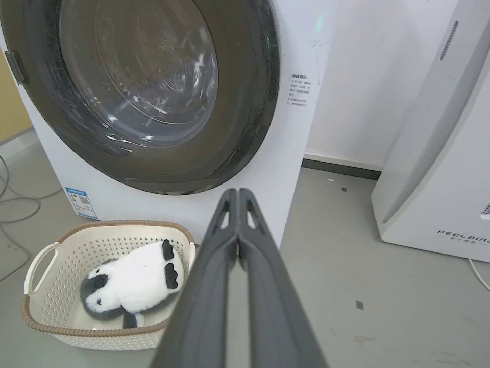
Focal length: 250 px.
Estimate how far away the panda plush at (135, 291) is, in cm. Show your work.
True size: about 12.5 cm
Endpoints: (121, 257), (144, 312)
Size in the image = sqrt((144 - 121)^2 + (312 - 257)^2) = 60 px
Depth = focal length * true size / size in the image = 250 * 12.5 / 60 = 52.1 cm
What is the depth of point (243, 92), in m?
0.371
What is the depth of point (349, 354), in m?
0.521
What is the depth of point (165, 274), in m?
0.528
